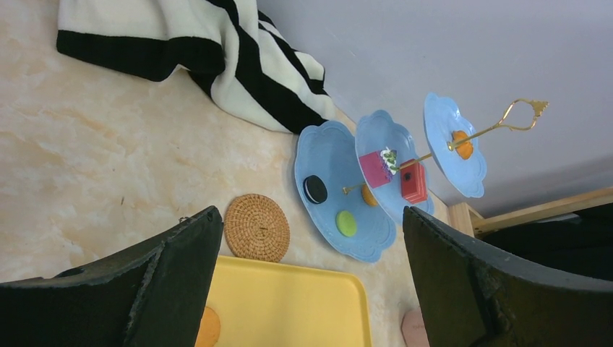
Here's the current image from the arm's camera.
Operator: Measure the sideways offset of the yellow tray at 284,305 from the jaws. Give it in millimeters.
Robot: That's 33 millimeters to the left.
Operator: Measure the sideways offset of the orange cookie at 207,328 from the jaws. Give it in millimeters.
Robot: That's 102 millimeters to the left.
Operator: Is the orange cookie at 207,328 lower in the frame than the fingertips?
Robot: Yes.
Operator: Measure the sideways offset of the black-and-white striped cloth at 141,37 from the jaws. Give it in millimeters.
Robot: That's 181 millimeters to the left.
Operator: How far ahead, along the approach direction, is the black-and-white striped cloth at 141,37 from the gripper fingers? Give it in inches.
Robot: Approximately 9.4 inches.
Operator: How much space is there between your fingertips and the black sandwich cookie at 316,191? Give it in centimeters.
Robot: roughly 34.7 centimeters
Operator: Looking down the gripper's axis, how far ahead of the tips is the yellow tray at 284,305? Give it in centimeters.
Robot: I'd say 4.2 centimeters.
